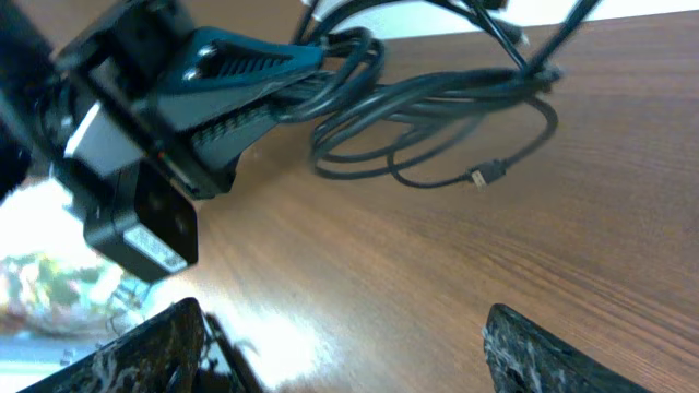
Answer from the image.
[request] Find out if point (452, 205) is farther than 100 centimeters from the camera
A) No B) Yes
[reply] A
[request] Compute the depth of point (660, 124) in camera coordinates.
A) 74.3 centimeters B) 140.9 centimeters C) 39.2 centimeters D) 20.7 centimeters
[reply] C
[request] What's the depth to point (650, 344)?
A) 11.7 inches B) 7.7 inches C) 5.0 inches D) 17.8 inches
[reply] A
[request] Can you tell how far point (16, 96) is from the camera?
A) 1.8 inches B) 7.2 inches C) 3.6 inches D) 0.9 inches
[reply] B
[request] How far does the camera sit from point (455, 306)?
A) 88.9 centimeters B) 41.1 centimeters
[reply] B
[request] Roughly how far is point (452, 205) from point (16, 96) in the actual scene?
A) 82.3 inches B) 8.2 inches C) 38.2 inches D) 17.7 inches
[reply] D
